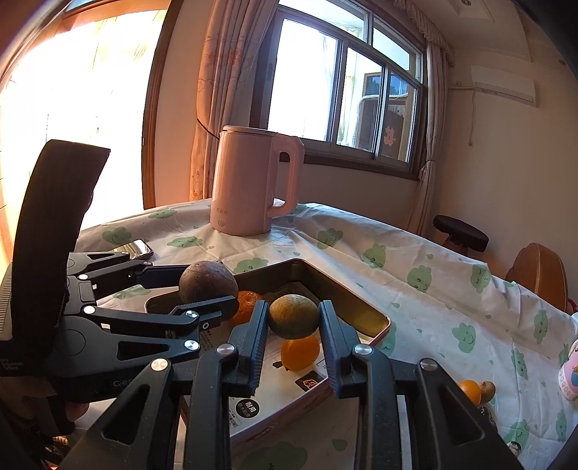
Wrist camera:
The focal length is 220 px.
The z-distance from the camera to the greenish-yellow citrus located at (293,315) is ten centimetres.
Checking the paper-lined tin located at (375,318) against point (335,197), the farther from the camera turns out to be point (335,197).
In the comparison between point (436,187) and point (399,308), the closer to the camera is point (399,308).
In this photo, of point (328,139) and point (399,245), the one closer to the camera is point (399,245).
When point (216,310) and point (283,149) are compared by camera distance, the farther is point (283,149).
